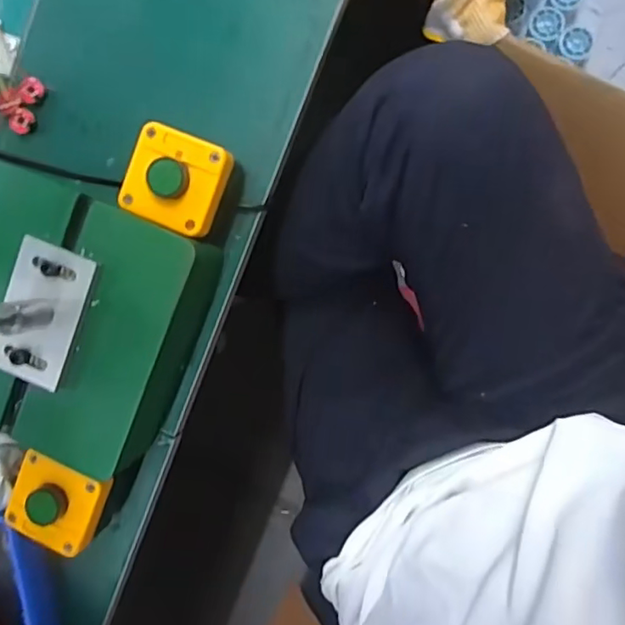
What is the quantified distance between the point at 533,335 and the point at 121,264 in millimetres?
318

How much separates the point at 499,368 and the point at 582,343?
0.224 feet

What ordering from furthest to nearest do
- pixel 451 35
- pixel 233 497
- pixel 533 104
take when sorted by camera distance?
pixel 233 497
pixel 451 35
pixel 533 104

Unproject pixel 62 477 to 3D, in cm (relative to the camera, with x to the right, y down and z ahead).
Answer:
(-19.3, 12.6, 44.3)

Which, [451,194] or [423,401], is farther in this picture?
[423,401]

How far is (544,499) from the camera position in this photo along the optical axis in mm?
402

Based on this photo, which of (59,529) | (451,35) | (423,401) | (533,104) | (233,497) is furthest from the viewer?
(233,497)

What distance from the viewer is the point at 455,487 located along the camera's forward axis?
0.489 meters

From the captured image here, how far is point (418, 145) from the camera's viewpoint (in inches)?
15.44

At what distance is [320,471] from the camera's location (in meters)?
0.608

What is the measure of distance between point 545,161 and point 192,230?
0.819 ft

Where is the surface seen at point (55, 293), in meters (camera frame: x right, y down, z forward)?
(-0.186, -0.014, 0.409)

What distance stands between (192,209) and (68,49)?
201mm

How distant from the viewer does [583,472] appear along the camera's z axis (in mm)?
404

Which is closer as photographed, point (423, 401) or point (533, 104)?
point (533, 104)

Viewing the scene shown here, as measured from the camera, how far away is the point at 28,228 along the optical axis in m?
0.450

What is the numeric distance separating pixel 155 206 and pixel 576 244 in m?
0.304

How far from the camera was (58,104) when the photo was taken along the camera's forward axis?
475 millimetres

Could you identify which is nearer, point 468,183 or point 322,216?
point 468,183

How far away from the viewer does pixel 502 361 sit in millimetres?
480

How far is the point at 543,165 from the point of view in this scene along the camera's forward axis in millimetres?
384

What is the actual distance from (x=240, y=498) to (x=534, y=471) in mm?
1026

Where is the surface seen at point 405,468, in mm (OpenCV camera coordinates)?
(88, 146, 549)
